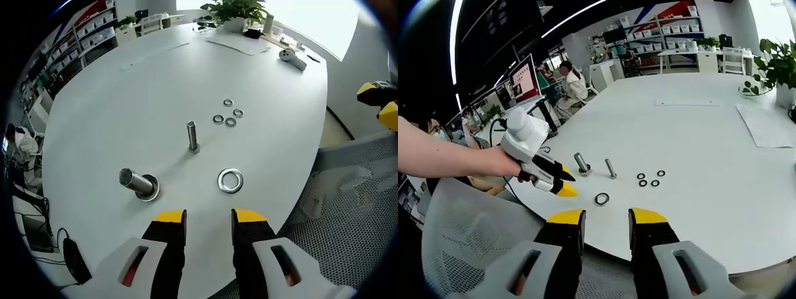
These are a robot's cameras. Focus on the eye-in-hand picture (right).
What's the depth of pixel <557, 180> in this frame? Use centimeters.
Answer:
28.7
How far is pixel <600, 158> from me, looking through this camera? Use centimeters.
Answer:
44.6
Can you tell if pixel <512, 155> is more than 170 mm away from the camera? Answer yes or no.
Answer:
Yes.
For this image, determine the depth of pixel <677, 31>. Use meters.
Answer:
3.613
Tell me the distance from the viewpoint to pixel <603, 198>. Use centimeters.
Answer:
32.3
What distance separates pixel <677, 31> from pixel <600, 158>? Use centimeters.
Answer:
640.4
